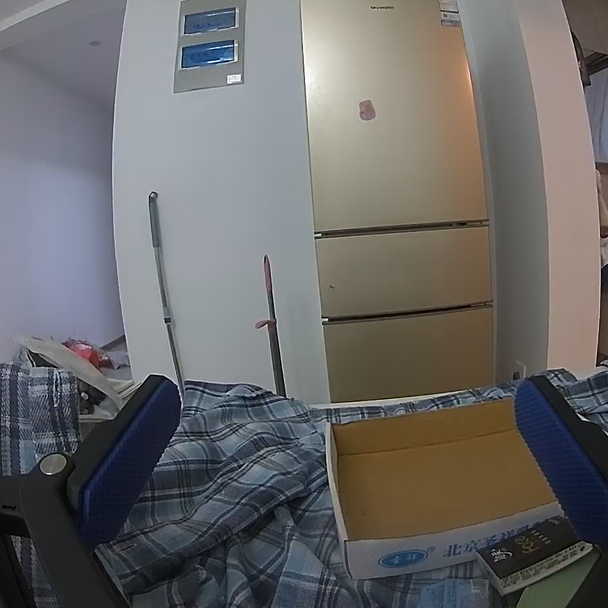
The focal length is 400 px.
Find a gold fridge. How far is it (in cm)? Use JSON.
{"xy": [394, 137], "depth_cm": 113.5}
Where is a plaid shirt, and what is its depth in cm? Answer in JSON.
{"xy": [226, 553], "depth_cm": 21.5}
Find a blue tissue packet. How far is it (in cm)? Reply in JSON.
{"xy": [448, 600], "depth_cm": 15.1}
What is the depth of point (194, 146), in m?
1.599
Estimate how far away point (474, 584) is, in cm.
16.4
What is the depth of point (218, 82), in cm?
158.4
